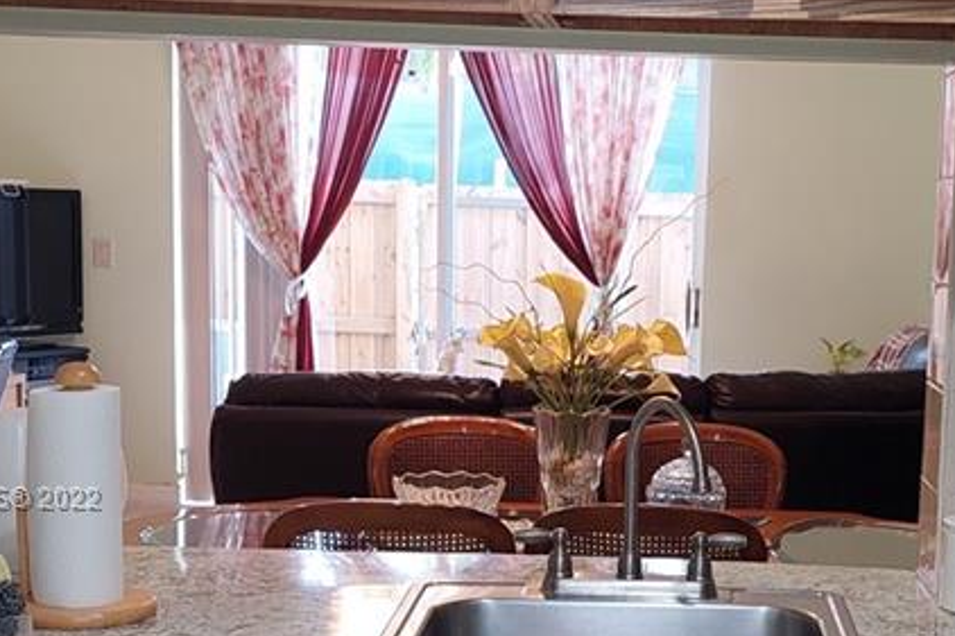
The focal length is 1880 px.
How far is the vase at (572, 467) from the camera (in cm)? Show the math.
Edges: (549, 408), (549, 513)
Actual size: about 22.3 cm
Size in the image = 513 - 408 = 105 px
Depth = focal length * actual size / size in the image = 1880 * 22.3 / 105 = 399.3 cm
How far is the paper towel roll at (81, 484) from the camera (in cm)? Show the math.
Edges: (71, 387), (78, 613)
Actual size: about 29.9 cm
Size in the image = sqrt((78 - 71)^2 + (613 - 387)^2) = 226 px
Depth = focal length * actual size / size in the image = 1880 * 29.9 / 226 = 248.7 cm
